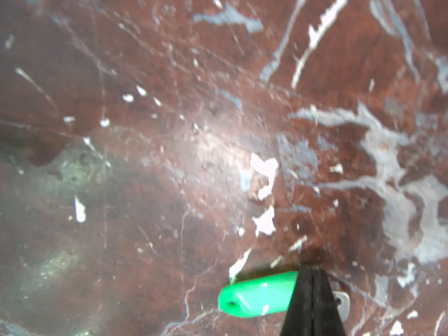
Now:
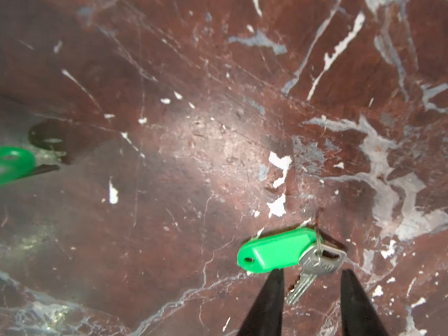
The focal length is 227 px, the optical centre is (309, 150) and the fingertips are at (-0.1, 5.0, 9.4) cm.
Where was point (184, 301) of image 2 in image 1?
out of view
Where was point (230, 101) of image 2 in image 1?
[200, 94]
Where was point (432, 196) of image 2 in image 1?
out of view
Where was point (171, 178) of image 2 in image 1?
[141, 190]
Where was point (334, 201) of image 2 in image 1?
[334, 214]
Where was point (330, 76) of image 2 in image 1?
[318, 56]
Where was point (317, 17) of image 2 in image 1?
out of view
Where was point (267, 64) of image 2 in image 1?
[240, 45]
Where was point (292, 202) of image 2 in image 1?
[283, 216]
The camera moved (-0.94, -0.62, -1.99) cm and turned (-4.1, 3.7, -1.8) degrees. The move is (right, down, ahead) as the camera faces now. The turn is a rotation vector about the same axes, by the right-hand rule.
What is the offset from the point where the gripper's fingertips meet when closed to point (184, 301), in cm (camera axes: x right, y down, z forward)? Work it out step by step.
Match in image 1: out of view, so can't triangulate
Depth ≈ 14.5 cm
Right of the camera ≈ -8.0 cm
Down from the camera ≈ 9.1 cm
Offset = (right, down, depth) - fingertips = (-8.0, 9.1, 14.5) - (-0.1, 5.0, 9.4) = (-7.9, 4.1, 5.1) cm
Would closing now pinch that exact spot? no
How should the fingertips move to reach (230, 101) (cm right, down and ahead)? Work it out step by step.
Match in image 1: (200, 94)
Lens distortion: small
Corrected for the turn = (200, 94) rotated by (4.1, -3.7, 1.8) degrees = (181, 70)
Disparity in x = 181 - 230 = -49 px
Pixels from centre = 181 - 309 = -128 px
Depth = (focal length * move right - pixels from centre * move ahead) / disparity = (227 * (-0.94) - (-128) * (-1.99)) / (-49) = (-213.38 - 254.72) / (-49) = -468.1 / (-49) = 9.6 cm
Right of the camera ≈ -3.3 cm
Down from the camera ≈ -1.9 cm
Offset = (right, down, depth) - fingertips = (-3.3, -1.9, 9.6) - (-0.1, 5.0, 9.4) = (-3.2, -6.9, 0.2) cm
Would closing now pinch that exact spot? no
